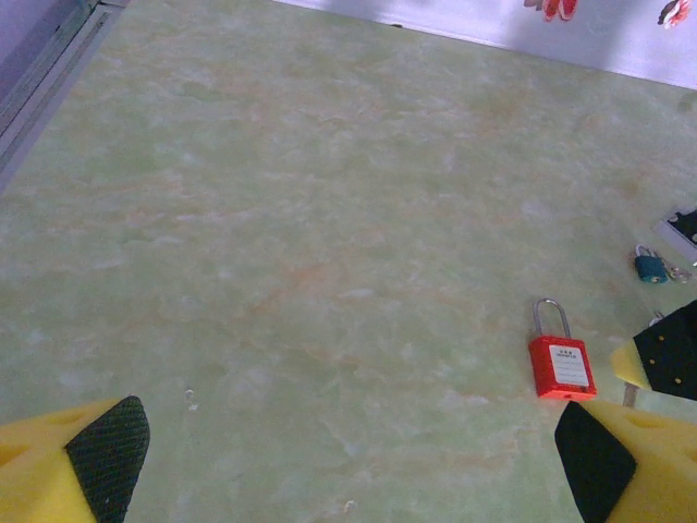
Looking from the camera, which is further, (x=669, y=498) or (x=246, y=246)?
(x=246, y=246)

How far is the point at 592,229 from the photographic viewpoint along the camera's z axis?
447mm

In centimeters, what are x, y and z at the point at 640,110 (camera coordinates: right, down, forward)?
(41.0, -21.1, 59.4)

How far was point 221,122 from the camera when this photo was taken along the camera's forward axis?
0.43m

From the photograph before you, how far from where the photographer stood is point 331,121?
1.525 feet

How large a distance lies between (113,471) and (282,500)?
0.702ft

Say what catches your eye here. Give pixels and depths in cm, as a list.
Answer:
- small blue padlock (651, 265): 41.9 cm

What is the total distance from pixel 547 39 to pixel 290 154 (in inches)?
17.24

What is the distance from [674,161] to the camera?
54.1 centimetres

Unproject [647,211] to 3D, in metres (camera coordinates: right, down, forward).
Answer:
(0.337, -0.056, 0.478)

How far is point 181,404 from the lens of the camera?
285mm

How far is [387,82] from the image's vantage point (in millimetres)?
521

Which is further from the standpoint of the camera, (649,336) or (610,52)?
(610,52)

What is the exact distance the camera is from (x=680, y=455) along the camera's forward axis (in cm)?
6.7

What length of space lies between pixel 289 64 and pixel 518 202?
1.010 feet

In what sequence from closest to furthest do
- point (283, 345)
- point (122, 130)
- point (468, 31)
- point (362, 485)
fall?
point (362, 485), point (283, 345), point (122, 130), point (468, 31)

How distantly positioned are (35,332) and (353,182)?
0.29 m

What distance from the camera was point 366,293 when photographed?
0.36 m
